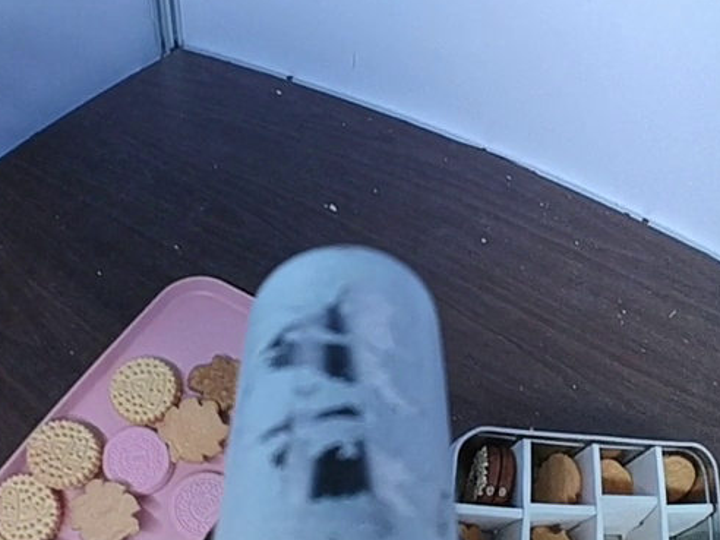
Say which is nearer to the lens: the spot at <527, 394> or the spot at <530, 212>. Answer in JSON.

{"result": "spot at <527, 394>"}

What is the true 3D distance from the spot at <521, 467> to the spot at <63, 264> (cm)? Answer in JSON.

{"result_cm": 37.3}

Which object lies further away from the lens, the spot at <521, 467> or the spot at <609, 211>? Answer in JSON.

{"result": "spot at <609, 211>"}

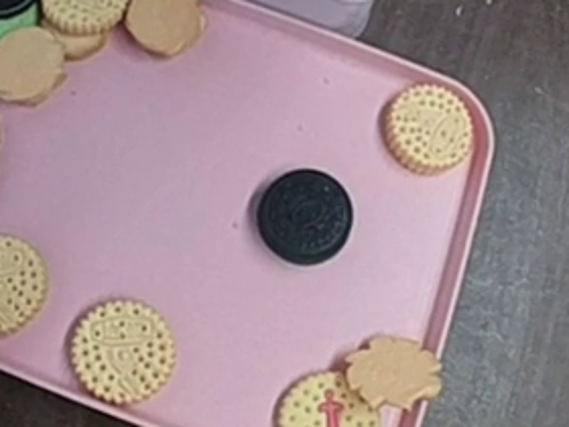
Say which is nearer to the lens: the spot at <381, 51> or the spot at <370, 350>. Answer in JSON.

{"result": "spot at <370, 350>"}

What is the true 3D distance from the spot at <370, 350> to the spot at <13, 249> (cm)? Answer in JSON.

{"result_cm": 17.6}

